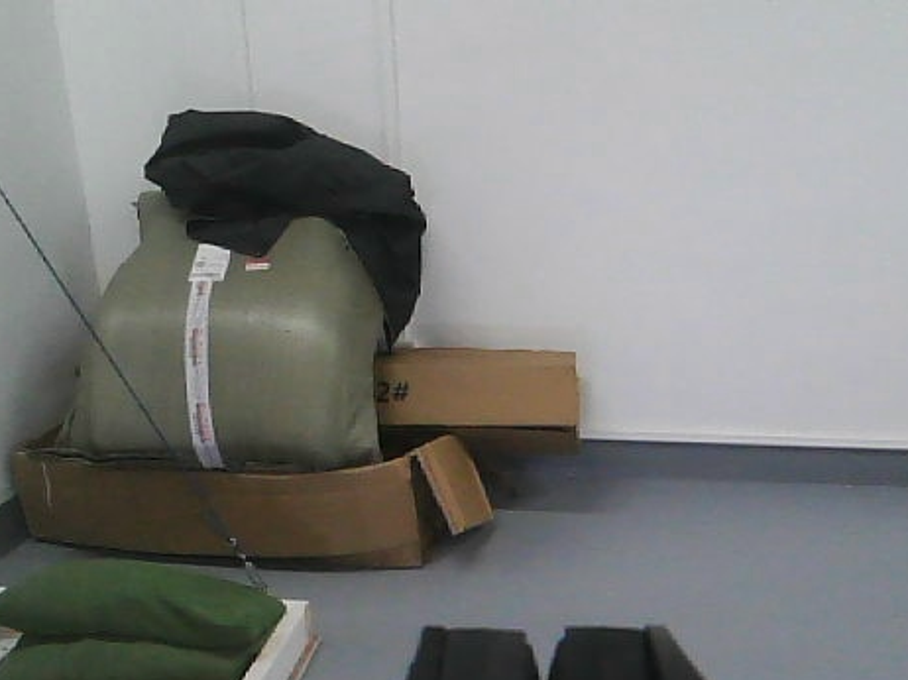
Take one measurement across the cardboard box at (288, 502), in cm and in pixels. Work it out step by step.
Real span ≈ 97.5 cm
Edge pixels: (22, 502), (488, 502)
Span in the image = 488 - 22 = 466 px
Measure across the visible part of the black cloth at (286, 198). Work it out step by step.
Real span ≈ 60.0 cm
Edge pixels: (163, 133), (420, 270)
Span in the image = √((420 - 163)² + (270 - 133)²) = 291 px
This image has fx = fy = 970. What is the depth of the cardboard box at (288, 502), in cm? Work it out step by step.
Depth = focal length × real span / span in the image = 970 × 97.5 / 466 = 203.0 cm
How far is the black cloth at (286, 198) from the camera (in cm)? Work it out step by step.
Depth = focal length × real span / span in the image = 970 × 60.0 / 291 = 200.0 cm
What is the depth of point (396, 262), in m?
2.15
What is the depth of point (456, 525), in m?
1.99
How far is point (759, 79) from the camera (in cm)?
215.2
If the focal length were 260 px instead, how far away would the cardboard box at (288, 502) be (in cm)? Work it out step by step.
Depth = focal length × real span / span in the image = 260 × 97.5 / 466 = 54.4 cm
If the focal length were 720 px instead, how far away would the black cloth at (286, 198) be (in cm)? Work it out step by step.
Depth = focal length × real span / span in the image = 720 × 60.0 / 291 = 148.5 cm
